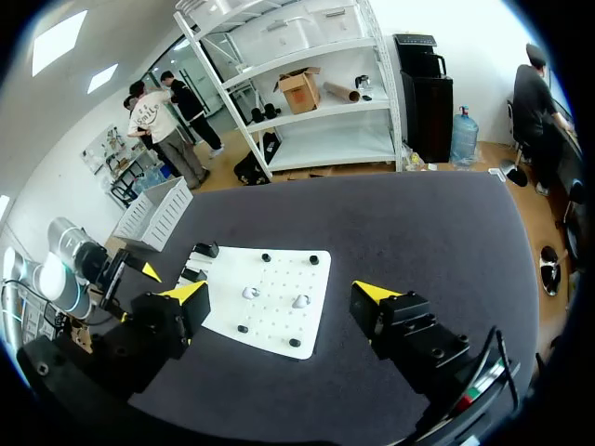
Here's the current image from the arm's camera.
How far off is pixel (x=279, y=357) from the board at pixel (x=278, y=269)? -> It comes to 135 mm.
How far off is pixel (x=393, y=253) from pixel (x=230, y=291)? -> It comes to 263 mm.
How far off is pixel (x=373, y=355) from pixel (x=214, y=119)? -> It comes to 4578 mm.
How far off is pixel (x=362, y=150) from pixel (x=275, y=97)? -> It comes to 897 mm.
